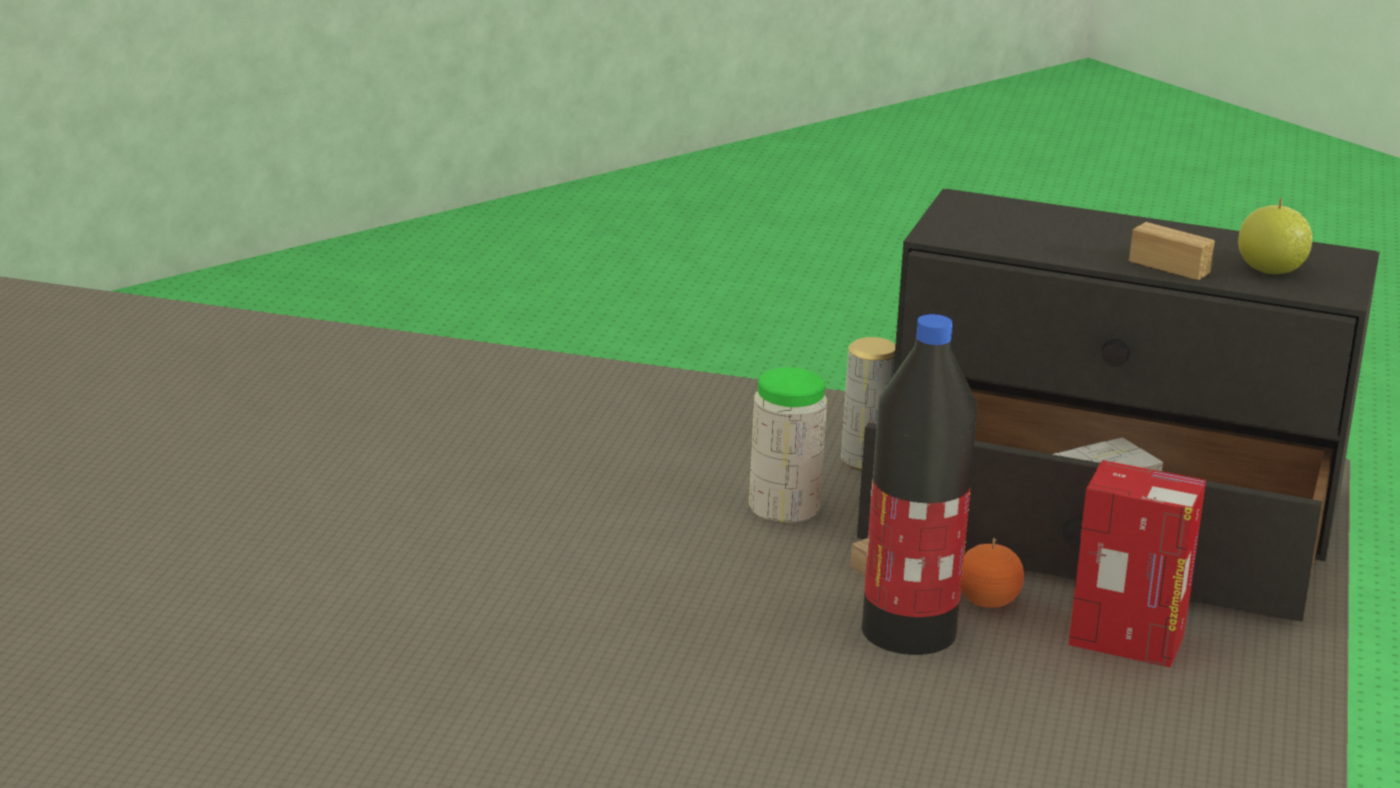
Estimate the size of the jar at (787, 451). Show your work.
Physical size ≈ 15.6 cm
Opposite edges: (783, 523), (792, 368)
Apparent size = √((792 − 783)² + (523 − 368)²) = 155 px
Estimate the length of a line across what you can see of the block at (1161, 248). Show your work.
Physical size ≈ 8.1 cm
Opposite edges: (1131, 240), (1211, 261)
Apparent size = √((1211 − 1131)² + (261 − 240)²) = 83 px
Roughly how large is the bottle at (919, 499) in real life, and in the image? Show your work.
Physical size ≈ 31.9 cm
Opposite edges: (908, 654), (934, 315)
Apparent size = √((934 − 908)² + (654 − 315)²) = 340 px
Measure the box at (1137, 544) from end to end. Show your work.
Physical size ≈ 17.4 cm
Opposite edges: (1122, 656), (1148, 469)
Apparent size = √((1148 − 1122)² + (656 − 469)²) = 189 px
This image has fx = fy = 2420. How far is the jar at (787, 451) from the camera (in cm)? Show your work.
Distance from the camera = focal length × physical size ÷ apparent size = 2420 × 15.6 ÷ 155 = 243.6 cm
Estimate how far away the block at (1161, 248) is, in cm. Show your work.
Distance from the camera = focal length × physical size ÷ apparent size = 2420 × 8.1 ÷ 83 = 236.2 cm
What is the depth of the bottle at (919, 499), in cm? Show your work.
Distance from the camera = focal length × physical size ÷ apparent size = 2420 × 31.9 ÷ 340 = 227.1 cm
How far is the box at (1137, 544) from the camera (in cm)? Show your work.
Distance from the camera = focal length × physical size ÷ apparent size = 2420 × 17.4 ÷ 189 = 222.8 cm
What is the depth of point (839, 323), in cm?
445.7
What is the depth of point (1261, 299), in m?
2.311
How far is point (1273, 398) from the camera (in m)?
2.332
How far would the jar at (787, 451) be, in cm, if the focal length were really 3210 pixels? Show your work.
Distance from the camera = focal length × physical size ÷ apparent size = 3210 × 15.6 ÷ 155 = 323.1 cm
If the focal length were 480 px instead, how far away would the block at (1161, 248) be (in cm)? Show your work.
Distance from the camera = focal length × physical size ÷ apparent size = 480 × 8.1 ÷ 83 = 46.8 cm
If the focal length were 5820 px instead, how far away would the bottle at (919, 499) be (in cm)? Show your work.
Distance from the camera = focal length × physical size ÷ apparent size = 5820 × 31.9 ÷ 340 = 546.1 cm
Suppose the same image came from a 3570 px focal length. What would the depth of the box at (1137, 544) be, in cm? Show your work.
Distance from the camera = focal length × physical size ÷ apparent size = 3570 × 17.4 ÷ 189 = 328.7 cm
